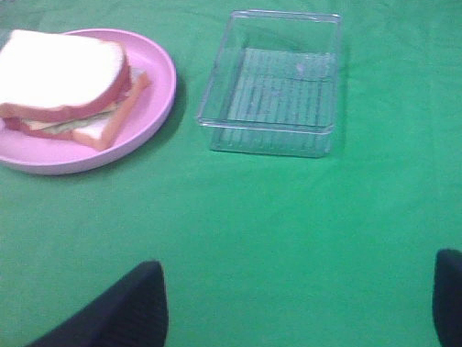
(1) Where does the plate at (25, 152) sit, left or right, with respect to the gripper?
Solution: Left.
